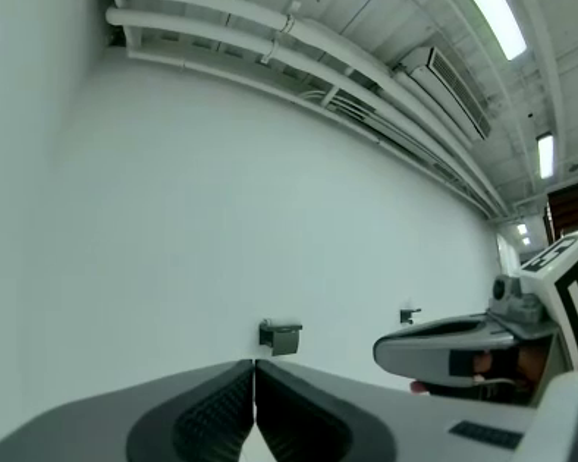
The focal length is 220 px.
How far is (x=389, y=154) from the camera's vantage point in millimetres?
2021

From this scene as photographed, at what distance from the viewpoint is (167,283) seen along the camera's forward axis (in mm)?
798

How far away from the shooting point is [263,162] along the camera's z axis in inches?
48.07

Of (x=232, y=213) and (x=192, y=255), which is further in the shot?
(x=232, y=213)

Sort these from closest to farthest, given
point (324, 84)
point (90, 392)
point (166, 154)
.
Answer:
point (90, 392) → point (166, 154) → point (324, 84)

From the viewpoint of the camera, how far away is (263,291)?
1.007 meters

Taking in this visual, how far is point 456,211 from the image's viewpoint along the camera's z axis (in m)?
2.687

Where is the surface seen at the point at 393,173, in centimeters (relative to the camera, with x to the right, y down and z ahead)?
(95.2, -52.4, 195.0)

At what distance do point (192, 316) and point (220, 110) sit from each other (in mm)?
1128

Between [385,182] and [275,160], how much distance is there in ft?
3.405

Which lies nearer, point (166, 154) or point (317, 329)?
point (166, 154)

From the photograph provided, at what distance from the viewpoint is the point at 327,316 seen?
1159 mm

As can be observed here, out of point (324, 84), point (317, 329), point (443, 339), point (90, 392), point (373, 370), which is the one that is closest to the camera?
point (443, 339)

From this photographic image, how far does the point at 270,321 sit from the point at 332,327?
0.431 meters

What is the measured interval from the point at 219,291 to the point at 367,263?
97.6 cm

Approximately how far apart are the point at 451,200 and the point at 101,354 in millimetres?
3616

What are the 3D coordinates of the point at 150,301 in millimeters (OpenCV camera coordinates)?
(-547, 276, 741)

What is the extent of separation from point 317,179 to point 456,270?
2.075 m

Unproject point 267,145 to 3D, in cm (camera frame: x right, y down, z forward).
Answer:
(-11.7, -50.4, 127.3)

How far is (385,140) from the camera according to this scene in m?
1.904

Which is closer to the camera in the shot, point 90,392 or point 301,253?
point 90,392

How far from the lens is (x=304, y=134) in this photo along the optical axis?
57.85 inches

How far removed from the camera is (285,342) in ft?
2.903
